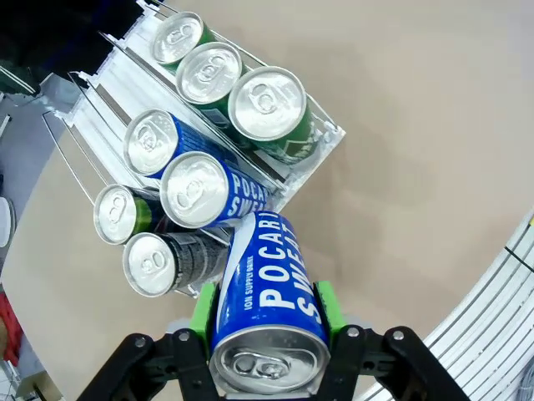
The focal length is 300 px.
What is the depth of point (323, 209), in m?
0.318
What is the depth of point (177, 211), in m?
0.202
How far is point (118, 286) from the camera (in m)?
0.380
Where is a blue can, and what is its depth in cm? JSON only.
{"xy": [269, 281], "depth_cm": 13.0}
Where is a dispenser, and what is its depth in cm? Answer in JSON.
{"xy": [108, 76], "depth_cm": 40.2}
